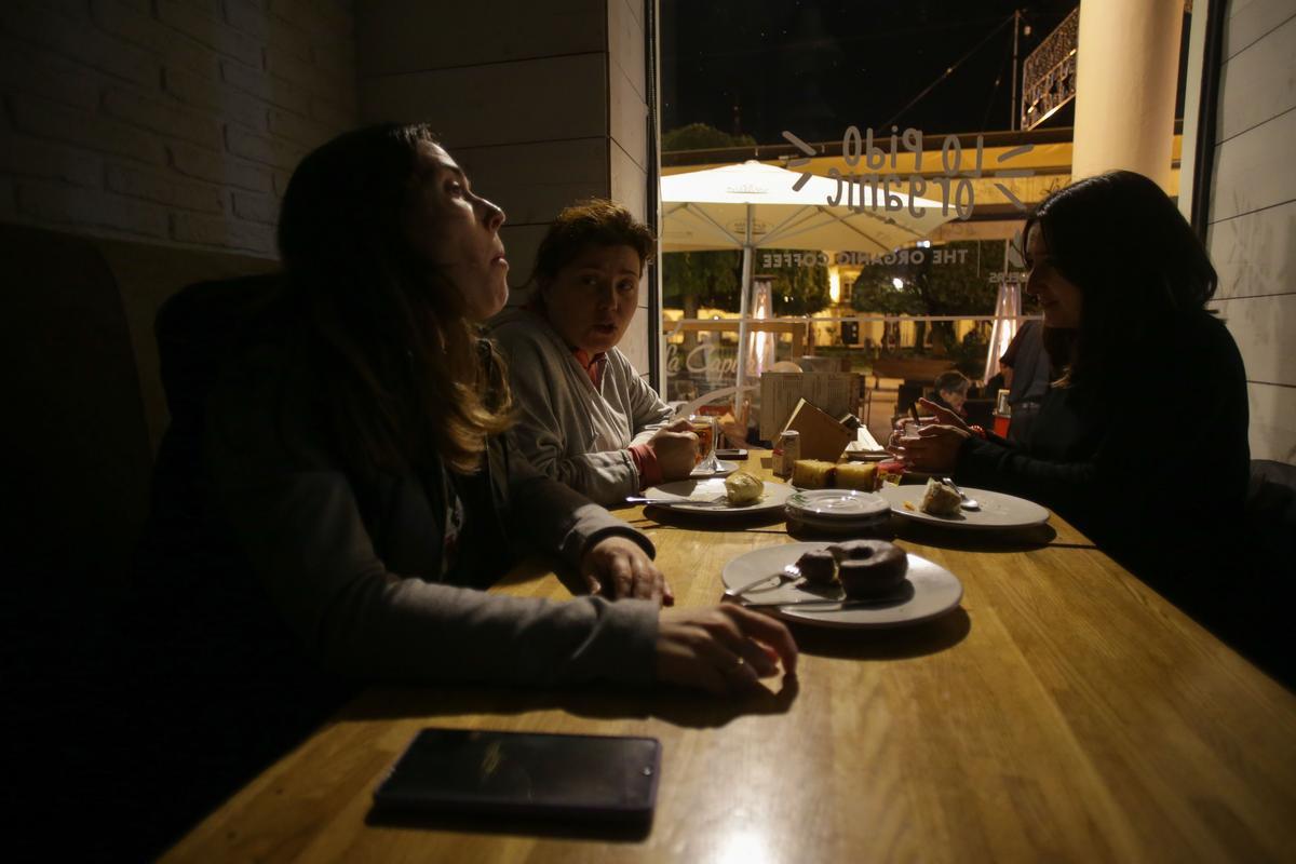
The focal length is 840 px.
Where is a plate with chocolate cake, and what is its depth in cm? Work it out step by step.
Location: (842, 584)
Edge pixels: (720, 577), (961, 590)
Size in the image = sqrt((961 - 720)^2 + (590 - 577)^2) = 241 px
Actual size ≈ 22.8 cm
Distance = focal length * actual size / size in the image = 840 * 22.8 / 241 = 79.5 cm
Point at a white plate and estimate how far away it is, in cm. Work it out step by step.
Location: (879, 616)
Edge pixels: (720, 577), (957, 603)
Size in the image = sqrt((957 - 720)^2 + (603 - 577)^2) = 238 px
Actual size ≈ 22.4 cm
Distance = focal length * actual size / size in the image = 840 * 22.4 / 238 = 79.1 cm
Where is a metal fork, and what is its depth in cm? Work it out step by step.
Location: (679, 500)
Edge pixels: (626, 500), (727, 501)
Size in the image = sqrt((727 - 626)^2 + (501 - 500)^2) = 101 px
Actual size ≈ 14.1 cm
Distance = focal length * actual size / size in the image = 840 * 14.1 / 101 = 117.3 cm
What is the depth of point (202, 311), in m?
0.785
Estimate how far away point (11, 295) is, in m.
0.923
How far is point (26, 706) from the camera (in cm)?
82.4
